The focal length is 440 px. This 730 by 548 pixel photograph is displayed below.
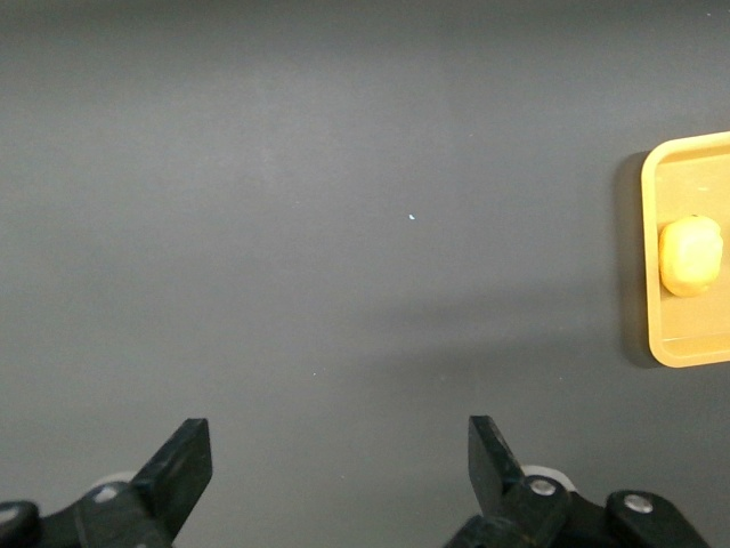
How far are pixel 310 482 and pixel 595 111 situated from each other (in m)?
0.567

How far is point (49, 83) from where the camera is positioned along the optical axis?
0.490 m

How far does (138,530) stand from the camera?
86mm

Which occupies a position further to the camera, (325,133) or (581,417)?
(581,417)

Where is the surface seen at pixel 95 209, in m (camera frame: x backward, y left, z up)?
(-0.513, 0.320, 0.081)

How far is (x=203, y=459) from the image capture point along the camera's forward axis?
0.146 meters

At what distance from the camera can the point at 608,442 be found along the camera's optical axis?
0.562m

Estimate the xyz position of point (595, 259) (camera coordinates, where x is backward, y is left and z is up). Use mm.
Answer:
(-525, -271, 23)

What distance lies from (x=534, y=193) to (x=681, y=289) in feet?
0.637

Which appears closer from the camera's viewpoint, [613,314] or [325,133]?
[325,133]

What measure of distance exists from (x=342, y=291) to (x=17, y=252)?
0.389m

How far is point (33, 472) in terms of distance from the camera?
567 mm

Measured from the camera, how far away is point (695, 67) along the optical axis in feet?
1.608

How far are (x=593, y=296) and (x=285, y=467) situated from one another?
0.440m

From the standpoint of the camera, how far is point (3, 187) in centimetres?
50.8

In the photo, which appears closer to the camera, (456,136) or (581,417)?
(456,136)

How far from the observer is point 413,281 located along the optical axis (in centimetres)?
52.8
